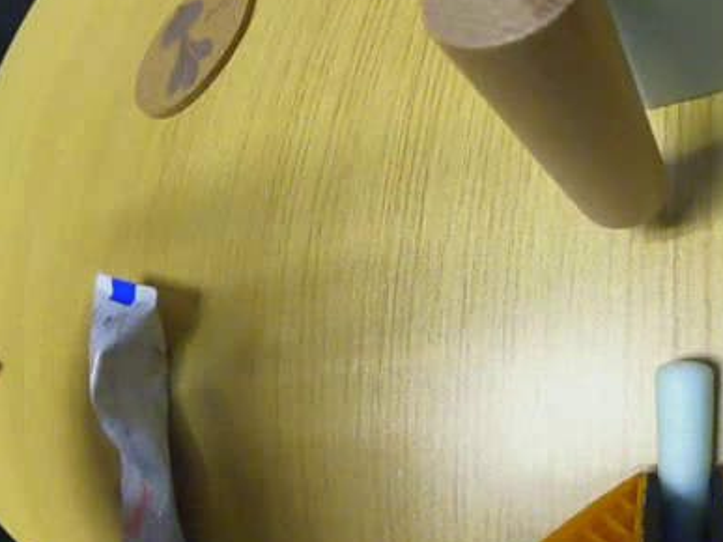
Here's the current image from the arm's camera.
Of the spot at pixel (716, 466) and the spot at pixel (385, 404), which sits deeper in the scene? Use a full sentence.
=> Of the pair the spot at pixel (716, 466) and the spot at pixel (385, 404), the one farther out is the spot at pixel (385, 404).
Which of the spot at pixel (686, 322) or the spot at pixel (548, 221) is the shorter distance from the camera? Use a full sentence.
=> Looking at the spot at pixel (686, 322) and the spot at pixel (548, 221), what sits nearer the lens is the spot at pixel (686, 322).
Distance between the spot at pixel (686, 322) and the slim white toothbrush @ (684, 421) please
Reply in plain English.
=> Straight-line distance, the spot at pixel (686, 322) to the slim white toothbrush @ (684, 421): 0.028 m.
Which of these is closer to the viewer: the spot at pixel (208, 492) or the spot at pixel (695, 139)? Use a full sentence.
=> In the depth comparison of the spot at pixel (208, 492) and the spot at pixel (695, 139), the closer one is the spot at pixel (695, 139).
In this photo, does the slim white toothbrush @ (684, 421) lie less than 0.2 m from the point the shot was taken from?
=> yes
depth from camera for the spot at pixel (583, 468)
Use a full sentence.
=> Looking through the camera, the spot at pixel (583, 468) is about 0.137 m away.
